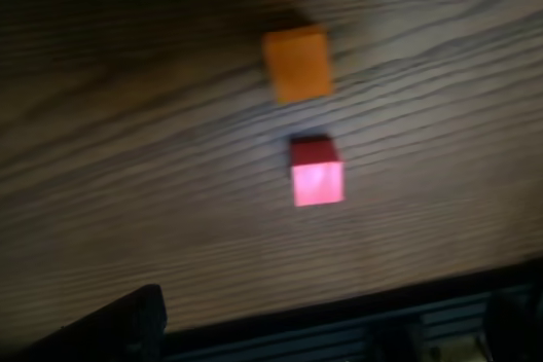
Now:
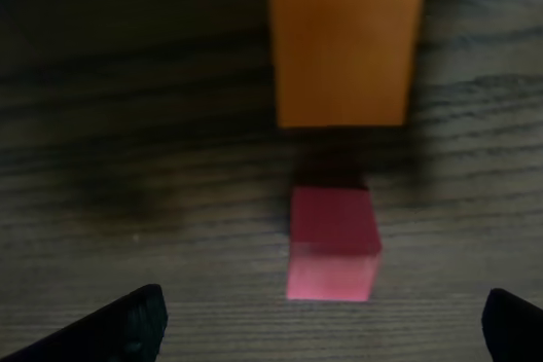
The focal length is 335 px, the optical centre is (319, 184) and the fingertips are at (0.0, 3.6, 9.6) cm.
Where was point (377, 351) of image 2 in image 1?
[370, 261]
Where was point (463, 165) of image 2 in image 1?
[382, 114]
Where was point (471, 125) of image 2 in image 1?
[379, 91]
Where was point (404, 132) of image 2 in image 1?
[342, 101]
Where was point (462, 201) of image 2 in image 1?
[390, 137]
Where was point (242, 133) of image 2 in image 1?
[256, 117]
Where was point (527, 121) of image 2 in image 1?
[411, 83]
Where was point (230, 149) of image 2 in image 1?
[251, 127]
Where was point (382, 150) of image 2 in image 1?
[333, 114]
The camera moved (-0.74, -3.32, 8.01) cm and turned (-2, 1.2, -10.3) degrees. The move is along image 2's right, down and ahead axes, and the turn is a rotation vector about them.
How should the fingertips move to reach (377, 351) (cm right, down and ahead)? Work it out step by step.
Match in image 1: (370, 261)
Lens distortion: small
With the camera's turn undone = (370, 261) rotated by (2, -1.2, 10.3) degrees = (349, 256)
Shift in y = 256 − 351 = -95 px
Pixels from centre = 256 − 184 = 72 px
Depth = (focal length × move down − pixels from centre × move ahead) / shift = (335 × (-3.32) − 72 × 8.01) / (-95) = (-1112.2 − 576.72) / (-95) = -1688.92 / (-95) = 17.8 cm
Right of the camera = (x − centre x) × depth / focal length = (377 − 319) × 17.8 / 335 = 3.1 cm
Down from the camera = (y − centre y) × depth / focal length = (351 − 184) × 17.8 / 335 = 8.9 cm
From the fingertips = (right, down, depth) − fingertips = (3.1, 8.9, 17.8) − (0.0, 3.6, 9.6) = (3.1, 5.3, 8.2) cm
If I closed now, would that point be between the fingertips? no
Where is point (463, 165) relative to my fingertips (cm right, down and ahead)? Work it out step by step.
Match in image 1: (382, 114)
Lens distortion: small
With the camera's turn undone = (382, 114) rotated by (2, -1.2, 10.3) degrees = (388, 114)
Shift in x = 388 − 463 = -75 px
Pixels from centre = 388 − 319 = 69 px
Depth = (focal length × move right − pixels from centre × move ahead) / shift = (335 × (-0.74) − 69 × 8.01) / (-75) = (-247.9 − 552.69) / (-75) = -800.59 / (-75) = 10.7 cm
Right of the camera = (x − centre x) × depth / focal length = (463 − 319) × 10.7 / 335 = 4.6 cm
Down from the camera = (y − centre y) × depth / focal length = (165 − 184) × 10.7 / 335 = -0.6 cm
From the fingertips = (right, down, depth) − fingertips = (4.6, -0.6, 10.7) − (0.0, 3.6, 9.6) = (4.6, -4.2, 1.1) cm
If I closed now, would that point be between the fingertips? no
